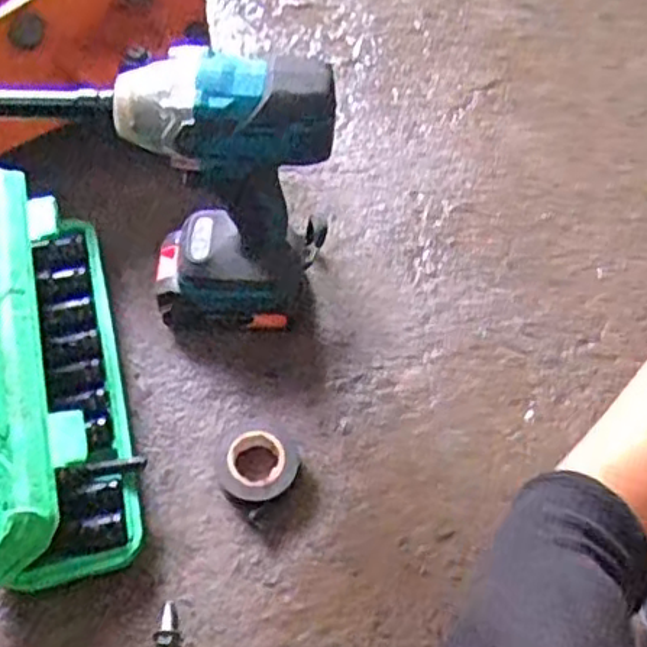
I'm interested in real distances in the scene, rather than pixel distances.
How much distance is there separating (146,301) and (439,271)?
0.791 feet

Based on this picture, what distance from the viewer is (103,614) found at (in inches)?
21.10

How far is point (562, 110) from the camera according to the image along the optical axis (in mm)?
782

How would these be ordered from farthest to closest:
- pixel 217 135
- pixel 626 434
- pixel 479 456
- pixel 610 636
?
pixel 479 456 > pixel 217 135 > pixel 626 434 > pixel 610 636

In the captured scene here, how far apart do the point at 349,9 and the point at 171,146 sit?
44.6cm

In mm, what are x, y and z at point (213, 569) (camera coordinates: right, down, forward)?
(-74, 166, 553)

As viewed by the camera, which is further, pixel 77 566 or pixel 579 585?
pixel 77 566

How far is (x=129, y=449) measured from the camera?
572mm

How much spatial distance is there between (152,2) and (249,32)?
15.9cm

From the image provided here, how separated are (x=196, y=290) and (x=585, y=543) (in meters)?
0.393

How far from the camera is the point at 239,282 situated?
0.606 meters

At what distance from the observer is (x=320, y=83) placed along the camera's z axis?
1.523ft

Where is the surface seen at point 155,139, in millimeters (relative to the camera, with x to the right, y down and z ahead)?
(-99, -108, 477)

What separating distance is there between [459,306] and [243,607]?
28.5 cm

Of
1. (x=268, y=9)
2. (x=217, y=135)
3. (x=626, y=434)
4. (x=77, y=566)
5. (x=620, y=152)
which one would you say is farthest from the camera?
(x=268, y=9)

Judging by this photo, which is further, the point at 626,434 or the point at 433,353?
the point at 433,353

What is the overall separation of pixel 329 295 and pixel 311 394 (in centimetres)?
8.9

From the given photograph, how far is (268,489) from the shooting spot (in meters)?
0.565

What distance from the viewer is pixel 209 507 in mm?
574

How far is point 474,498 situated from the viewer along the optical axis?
1.906 ft

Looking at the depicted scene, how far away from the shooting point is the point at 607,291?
0.667 metres

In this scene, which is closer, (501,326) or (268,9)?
(501,326)

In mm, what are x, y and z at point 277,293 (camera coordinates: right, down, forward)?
(-36, -23, 624)
